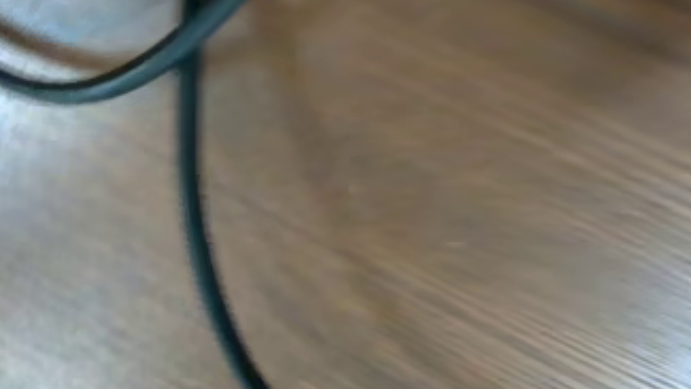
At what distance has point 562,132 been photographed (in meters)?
0.137

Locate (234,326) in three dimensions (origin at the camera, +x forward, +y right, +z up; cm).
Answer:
(18.7, -3.0, -3.6)

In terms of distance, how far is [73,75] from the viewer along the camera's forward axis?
6.95 inches

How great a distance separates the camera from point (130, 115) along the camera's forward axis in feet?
0.572

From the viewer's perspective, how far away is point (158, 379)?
205 millimetres

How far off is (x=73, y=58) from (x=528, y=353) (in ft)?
0.434

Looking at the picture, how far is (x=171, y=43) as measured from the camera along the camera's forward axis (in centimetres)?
15.7

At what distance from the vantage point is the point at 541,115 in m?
0.138

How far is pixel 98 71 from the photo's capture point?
17.3cm

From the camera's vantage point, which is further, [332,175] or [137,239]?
[137,239]

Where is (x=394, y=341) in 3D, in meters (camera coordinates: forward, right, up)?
(0.169, 0.012, -0.036)

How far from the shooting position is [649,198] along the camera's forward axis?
135 mm

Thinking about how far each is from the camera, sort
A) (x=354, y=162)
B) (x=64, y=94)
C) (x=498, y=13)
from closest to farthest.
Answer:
(x=498, y=13), (x=354, y=162), (x=64, y=94)

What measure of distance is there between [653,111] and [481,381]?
0.242 feet

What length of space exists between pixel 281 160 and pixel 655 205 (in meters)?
0.081

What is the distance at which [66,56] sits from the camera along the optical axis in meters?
0.175

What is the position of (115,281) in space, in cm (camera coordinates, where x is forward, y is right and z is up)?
(19.7, -6.6, -2.5)

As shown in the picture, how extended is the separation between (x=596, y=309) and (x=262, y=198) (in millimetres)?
81

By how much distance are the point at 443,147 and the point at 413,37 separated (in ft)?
0.078

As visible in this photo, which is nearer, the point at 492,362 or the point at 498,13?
the point at 498,13

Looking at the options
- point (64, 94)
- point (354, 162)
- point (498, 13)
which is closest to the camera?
point (498, 13)

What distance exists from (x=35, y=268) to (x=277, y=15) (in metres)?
0.115

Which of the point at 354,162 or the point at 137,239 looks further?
the point at 137,239
